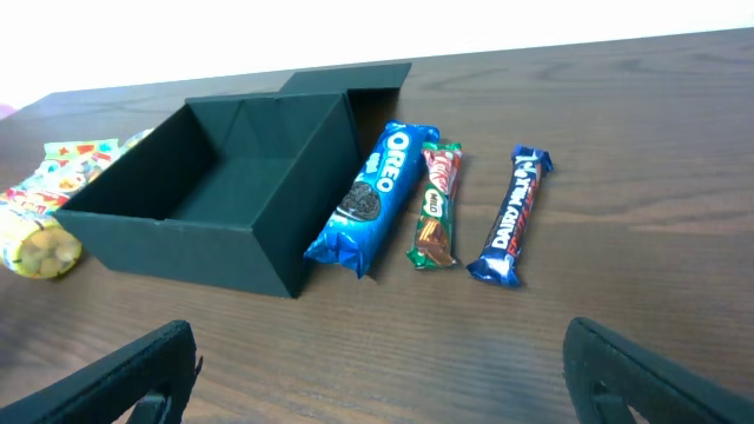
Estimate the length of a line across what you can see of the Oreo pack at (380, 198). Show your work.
Physical size ≈ 4.3 cm
Opposite edges: (354, 182), (399, 210)
Size in pixels = sqrt((399 - 354)^2 + (210 - 182)^2) = 53 px
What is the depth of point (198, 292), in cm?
31.9
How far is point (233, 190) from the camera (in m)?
0.415
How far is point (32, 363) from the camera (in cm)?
30.0
